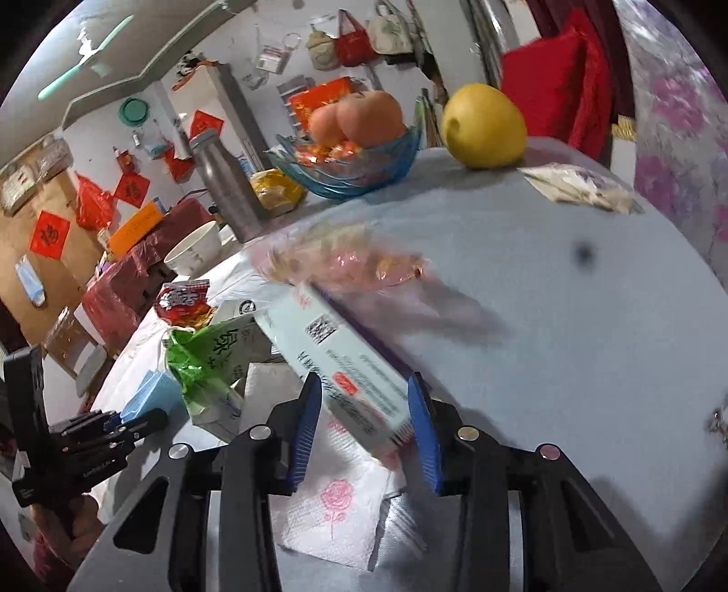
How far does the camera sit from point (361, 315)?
~0.185 metres
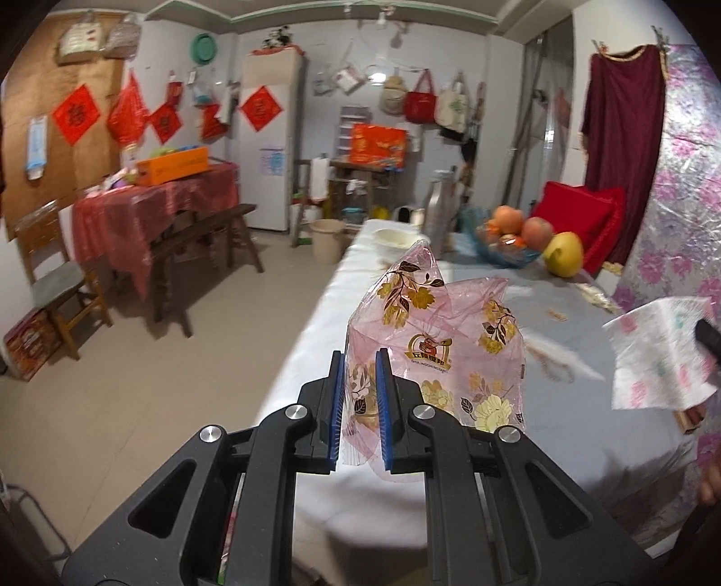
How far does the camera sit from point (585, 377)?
~0.278 metres
